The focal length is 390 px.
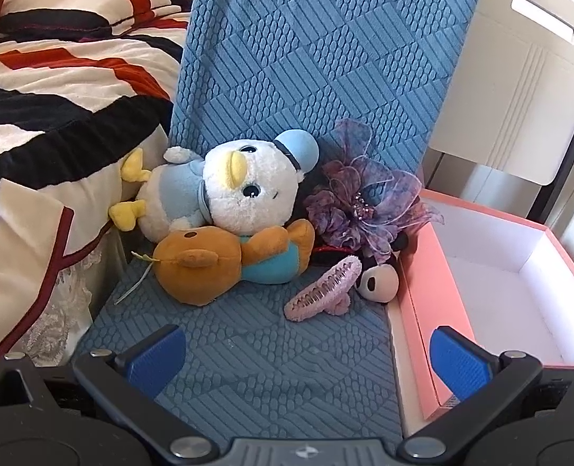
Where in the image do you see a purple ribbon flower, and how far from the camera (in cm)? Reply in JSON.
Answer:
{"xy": [367, 196], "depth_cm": 57.7}

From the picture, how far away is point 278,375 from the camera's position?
0.389m

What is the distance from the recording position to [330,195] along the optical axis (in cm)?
56.5

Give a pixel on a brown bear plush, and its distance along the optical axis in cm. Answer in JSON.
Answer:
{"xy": [230, 262], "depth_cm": 46.9}

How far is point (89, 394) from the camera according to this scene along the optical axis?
3.14 inches

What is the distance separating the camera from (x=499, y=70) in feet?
1.697

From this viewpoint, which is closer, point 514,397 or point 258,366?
point 514,397

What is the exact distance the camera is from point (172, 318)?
451 millimetres

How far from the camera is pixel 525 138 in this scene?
1.886 ft

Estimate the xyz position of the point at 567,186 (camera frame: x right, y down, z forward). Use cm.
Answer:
(63.4, -11.4, 73.9)

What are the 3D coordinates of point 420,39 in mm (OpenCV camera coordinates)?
(168, -253, 452)

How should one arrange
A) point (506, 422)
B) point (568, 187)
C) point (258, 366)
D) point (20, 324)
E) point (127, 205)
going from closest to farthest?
1. point (506, 422)
2. point (20, 324)
3. point (258, 366)
4. point (127, 205)
5. point (568, 187)

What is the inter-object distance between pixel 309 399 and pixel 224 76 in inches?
16.56

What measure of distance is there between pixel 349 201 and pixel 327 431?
1.090ft

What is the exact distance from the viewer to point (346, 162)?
0.554 m

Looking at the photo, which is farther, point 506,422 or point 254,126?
point 254,126

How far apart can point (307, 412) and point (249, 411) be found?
55mm

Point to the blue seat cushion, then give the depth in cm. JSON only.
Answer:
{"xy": [256, 365], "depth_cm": 39.8}

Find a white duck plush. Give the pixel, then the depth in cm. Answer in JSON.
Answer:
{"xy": [230, 188], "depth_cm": 48.7}

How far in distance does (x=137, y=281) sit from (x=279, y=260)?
0.187 m

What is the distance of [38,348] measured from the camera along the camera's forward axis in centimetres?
31.9
